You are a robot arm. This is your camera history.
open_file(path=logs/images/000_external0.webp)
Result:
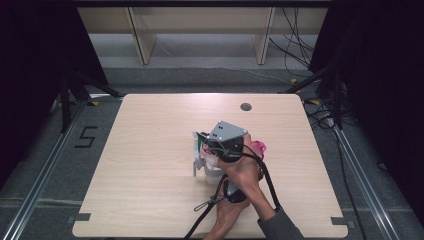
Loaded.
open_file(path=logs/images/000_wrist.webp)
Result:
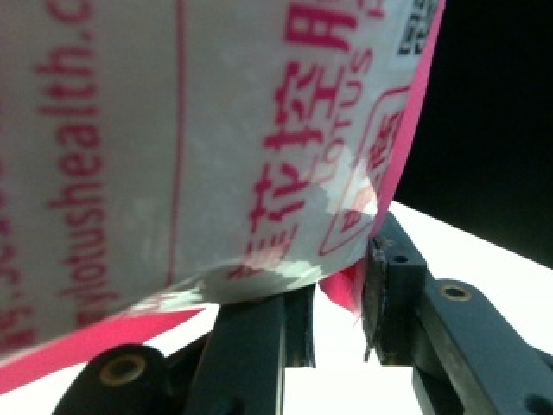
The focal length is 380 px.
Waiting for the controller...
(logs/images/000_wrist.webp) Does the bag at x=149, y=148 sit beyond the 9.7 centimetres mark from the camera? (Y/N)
N.

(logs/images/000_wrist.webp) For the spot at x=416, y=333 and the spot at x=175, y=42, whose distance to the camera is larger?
The spot at x=416, y=333.

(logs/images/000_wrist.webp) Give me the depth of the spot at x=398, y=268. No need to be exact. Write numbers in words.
Seven centimetres.

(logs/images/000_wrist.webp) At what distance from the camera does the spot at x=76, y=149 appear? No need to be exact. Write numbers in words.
Four centimetres.

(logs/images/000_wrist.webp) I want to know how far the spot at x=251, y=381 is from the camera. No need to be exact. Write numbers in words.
Five centimetres.

